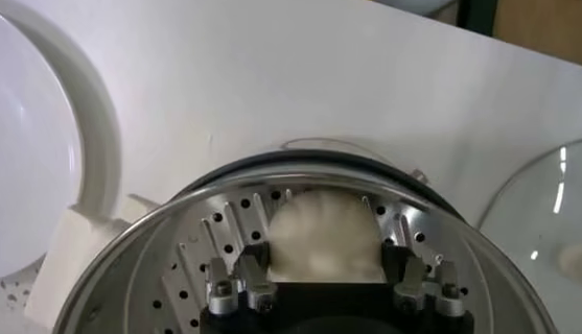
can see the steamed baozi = 1
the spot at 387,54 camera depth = 35.9 cm
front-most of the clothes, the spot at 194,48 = Not in view
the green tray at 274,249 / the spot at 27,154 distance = Can't see any green tray
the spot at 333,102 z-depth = 37.2 cm
